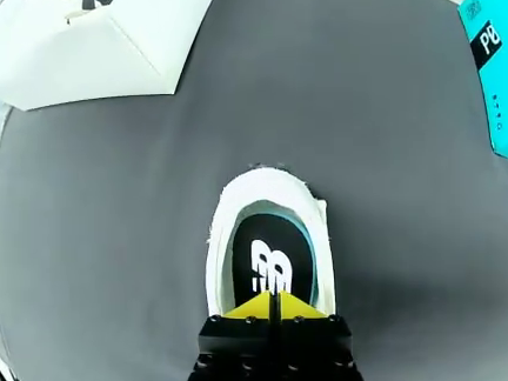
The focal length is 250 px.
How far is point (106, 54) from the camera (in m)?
0.15
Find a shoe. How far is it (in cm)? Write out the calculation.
Location: (267, 235)
Endpoints: (209, 241), (328, 241)
Size in pixels = 328 − 209 = 119 px
Real size ≈ 7.2 cm
Depth = focal length × real size ÷ size in pixels = 250 × 7.2 ÷ 119 = 15.1 cm
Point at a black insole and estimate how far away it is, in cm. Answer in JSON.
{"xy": [273, 259], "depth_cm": 15.3}
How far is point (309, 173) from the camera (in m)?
0.23
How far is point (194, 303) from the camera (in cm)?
22.1
